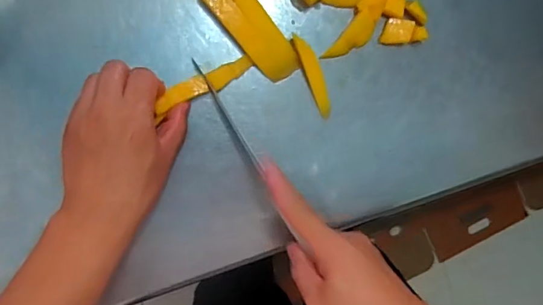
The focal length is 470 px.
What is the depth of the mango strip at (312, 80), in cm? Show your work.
Edges: (295, 34), (328, 116)
Actual size ~ 7.6 cm
Size in pixels = sqrt((328 - 295)**2 + (116 - 34)**2) = 88 px
Depth = focal length * actual size / size in pixels = 470 * 7.6 / 88 = 40.6 cm
